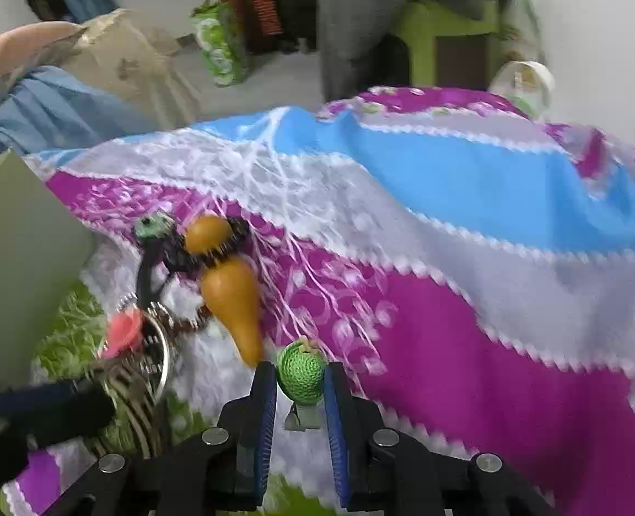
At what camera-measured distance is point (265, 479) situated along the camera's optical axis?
7.1 centimetres

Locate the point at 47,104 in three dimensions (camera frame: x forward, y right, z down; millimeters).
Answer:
(374, -427, -263)

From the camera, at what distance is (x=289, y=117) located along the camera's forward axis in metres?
0.25

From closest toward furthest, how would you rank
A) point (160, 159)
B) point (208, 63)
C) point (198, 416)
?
point (198, 416) → point (160, 159) → point (208, 63)

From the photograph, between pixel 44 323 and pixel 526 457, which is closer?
pixel 526 457

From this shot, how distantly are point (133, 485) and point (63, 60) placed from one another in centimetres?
66.0

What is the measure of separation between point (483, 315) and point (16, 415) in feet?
0.67

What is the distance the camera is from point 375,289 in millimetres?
162

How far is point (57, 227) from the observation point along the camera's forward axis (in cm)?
18.7

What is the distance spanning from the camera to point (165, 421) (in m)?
0.14

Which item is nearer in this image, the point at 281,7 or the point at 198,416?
the point at 198,416

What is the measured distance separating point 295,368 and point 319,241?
0.09 metres

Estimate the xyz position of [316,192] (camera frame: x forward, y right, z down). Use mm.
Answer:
(205, 0, -40)

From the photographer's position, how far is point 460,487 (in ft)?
0.19

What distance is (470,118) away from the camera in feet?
0.65

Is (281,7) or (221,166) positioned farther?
(281,7)

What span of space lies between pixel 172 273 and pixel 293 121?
0.14 metres

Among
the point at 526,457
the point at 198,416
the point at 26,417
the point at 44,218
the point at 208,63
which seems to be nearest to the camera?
the point at 26,417

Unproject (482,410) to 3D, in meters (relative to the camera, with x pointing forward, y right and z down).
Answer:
(0.117, 0.069, 0.061)

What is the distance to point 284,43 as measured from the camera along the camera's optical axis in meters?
1.33

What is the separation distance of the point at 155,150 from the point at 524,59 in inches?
25.20

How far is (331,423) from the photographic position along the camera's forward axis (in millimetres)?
90

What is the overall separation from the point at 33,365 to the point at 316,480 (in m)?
0.19
